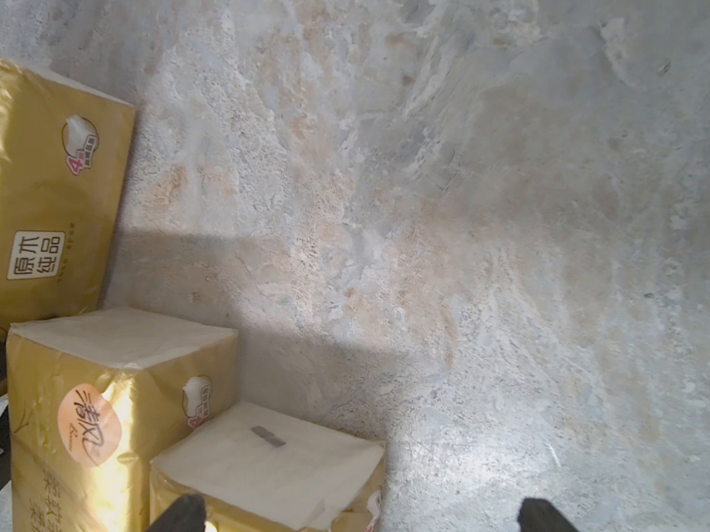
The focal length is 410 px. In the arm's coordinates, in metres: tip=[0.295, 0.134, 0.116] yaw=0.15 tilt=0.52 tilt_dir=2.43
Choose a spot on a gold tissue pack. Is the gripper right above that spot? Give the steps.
Gold tissue pack: pixel (0, 145)
Where the gripper would land: (439, 380)
Offset right in the picture ≈ -0.180 m
Offset up in the picture ≈ 0.099 m
Picture right, in the arm's axes = (cos(yaw), sin(yaw)) = (cos(0.15), sin(0.15)) = (0.989, 0.149)
Picture up, in the arm's axes = (-sin(yaw), cos(yaw)) = (-0.149, 0.989)
Move = offset right × picture right + offset up × picture up = -0.180 × (0.989, 0.149) + 0.099 × (-0.149, 0.989) = (-0.193, 0.071) m
New position = tip + move = (0.295, 0.134) + (-0.193, 0.071) = (0.102, 0.205) m
Length of the move = √((-0.193)² + 0.071²) = 0.206 m
Lined up (within 0.02 m)? 0.206 ≥ 0.02, so no
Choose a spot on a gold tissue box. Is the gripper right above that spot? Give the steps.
Gold tissue box: pixel (285, 479)
Where the gripper would land: (439, 380)
Offset right in the picture ≈ -0.053 m
Offset up in the picture ≈ -0.030 m
Picture right, in the arm's axes = (cos(yaw), sin(yaw)) = (cos(0.15), sin(0.15)) = (0.989, 0.149)
Picture up, in the arm's axes = (-sin(yaw), cos(yaw)) = (-0.149, 0.989)
Move = offset right × picture right + offset up × picture up = -0.053 × (0.989, 0.149) + (-0.030) × (-0.149, 0.989) = (-0.048, -0.038) m
New position = tip + move = (0.295, 0.134) + (-0.048, -0.038) = (0.247, 0.096) m
Length of the move = √((-0.048)² + (-0.038)²) = 0.061 m
Lined up (within 0.02 m)? 0.061 ≥ 0.02, so no
